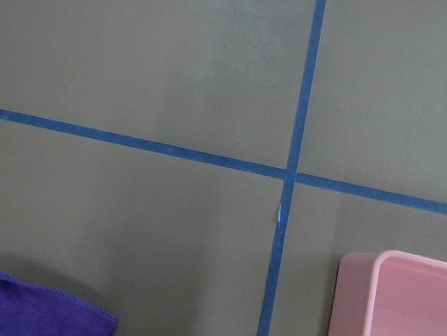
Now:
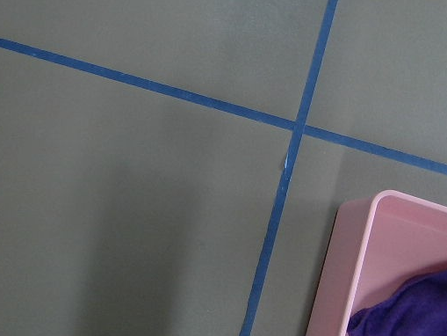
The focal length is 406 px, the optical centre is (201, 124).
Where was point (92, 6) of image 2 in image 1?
[64, 62]
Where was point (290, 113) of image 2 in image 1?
[279, 160]
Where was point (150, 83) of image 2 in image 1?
[129, 139]
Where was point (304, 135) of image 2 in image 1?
[296, 184]
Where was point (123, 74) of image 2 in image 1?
[100, 131]
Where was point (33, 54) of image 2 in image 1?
[5, 117]
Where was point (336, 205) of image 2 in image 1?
[337, 258]
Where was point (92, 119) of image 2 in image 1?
[70, 182]
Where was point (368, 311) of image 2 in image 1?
out of view
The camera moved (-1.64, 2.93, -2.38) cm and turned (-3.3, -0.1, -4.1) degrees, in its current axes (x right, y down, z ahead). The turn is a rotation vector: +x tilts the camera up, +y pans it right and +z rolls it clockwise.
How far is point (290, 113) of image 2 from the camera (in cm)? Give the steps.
In image 1: (279, 160)
Lens distortion: small
With the camera's turn undone = (279, 160) rotated by (3.3, 0.1, 4.1) degrees = (278, 142)
Disparity in y = 142 - 113 = 29 px
Pixels from centre = 142 - 124 = 18 px
Depth = (focal length * move down - pixels from centre * move ahead) / disparity = (406 * 2.93 - 18 * (-2.38)) / 29 = (1189.58 - (-42.84)) / 29 = 1232.42 / 29 = 42.5 cm
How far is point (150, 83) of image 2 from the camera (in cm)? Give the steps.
In image 1: (129, 139)
Lens distortion: small
With the camera's turn undone = (129, 139) rotated by (3.3, 0.1, 4.1) degrees = (130, 110)
Disparity in y = 110 - 83 = 27 px
Pixels from centre = 110 - 124 = -14 px
Depth = (focal length * move down - pixels from centre * move ahead) / disparity = (406 * 2.93 - (-14) * (-2.38)) / 27 = (1189.58 - 33.32) / 27 = 1156.26 / 27 = 42.8 cm
